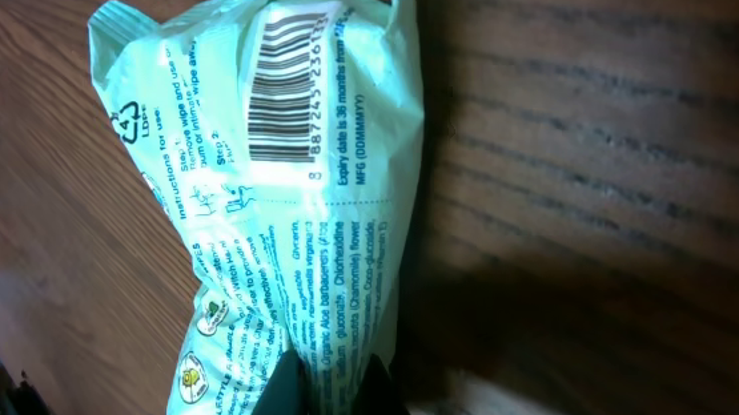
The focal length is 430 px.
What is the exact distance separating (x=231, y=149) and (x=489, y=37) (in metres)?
0.053

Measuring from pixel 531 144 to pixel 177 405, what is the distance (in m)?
0.103

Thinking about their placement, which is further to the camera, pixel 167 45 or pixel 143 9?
pixel 143 9

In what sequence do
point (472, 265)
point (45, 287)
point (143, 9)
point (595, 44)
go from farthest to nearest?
point (45, 287) → point (143, 9) → point (472, 265) → point (595, 44)

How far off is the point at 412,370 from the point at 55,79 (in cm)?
18.8

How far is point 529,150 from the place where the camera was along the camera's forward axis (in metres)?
0.075

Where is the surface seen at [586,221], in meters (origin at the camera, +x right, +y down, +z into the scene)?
(0.036, 0.002, 0.073)

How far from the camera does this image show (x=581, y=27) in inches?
2.61

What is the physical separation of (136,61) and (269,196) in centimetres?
4.8

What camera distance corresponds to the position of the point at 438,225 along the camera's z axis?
0.089m

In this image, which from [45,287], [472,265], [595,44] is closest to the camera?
[595,44]

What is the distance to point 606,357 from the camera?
77mm

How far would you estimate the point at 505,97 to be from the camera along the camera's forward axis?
7.5 cm

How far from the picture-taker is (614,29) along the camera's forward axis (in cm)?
6.4

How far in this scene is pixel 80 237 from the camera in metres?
0.210

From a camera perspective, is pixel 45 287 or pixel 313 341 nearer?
pixel 313 341

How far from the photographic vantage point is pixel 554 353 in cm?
8.2

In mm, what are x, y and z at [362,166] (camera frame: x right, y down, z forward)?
(-1, -7, 74)

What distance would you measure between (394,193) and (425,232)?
1.8 cm

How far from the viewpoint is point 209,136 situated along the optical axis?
8.9 centimetres

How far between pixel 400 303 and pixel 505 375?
0.027m

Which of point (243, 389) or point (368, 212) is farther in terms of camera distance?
point (243, 389)

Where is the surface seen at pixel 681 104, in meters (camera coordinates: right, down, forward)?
(0.043, -0.014, 0.062)
